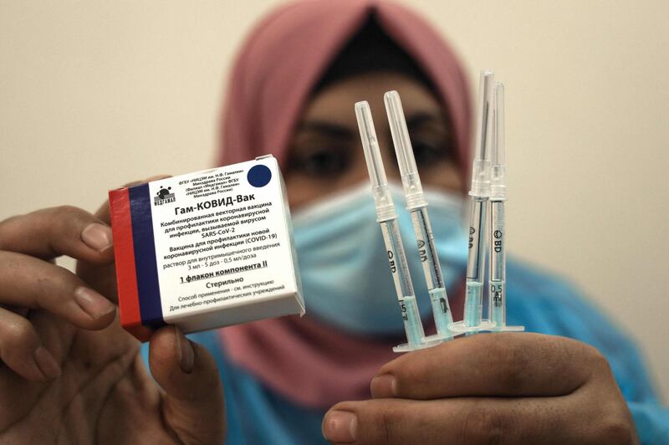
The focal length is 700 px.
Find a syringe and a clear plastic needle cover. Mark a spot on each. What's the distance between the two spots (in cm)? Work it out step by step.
Syringe: pixel (478, 212), depth ≈ 23.8 cm
Clear plastic needle cover: pixel (482, 138), depth ≈ 23.4 cm
Gap across the image ≈ 2.5 cm
Depth gap = 23.8 - 23.4 = 0.4 cm
Straight-line distance = √(gap across the image² + depth gap²) = √(2.5² + 0.4²) = 2.5 cm
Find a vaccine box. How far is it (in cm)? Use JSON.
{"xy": [205, 249], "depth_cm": 22.2}
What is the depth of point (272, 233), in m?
0.220
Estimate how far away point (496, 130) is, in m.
0.232
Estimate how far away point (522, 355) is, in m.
0.226
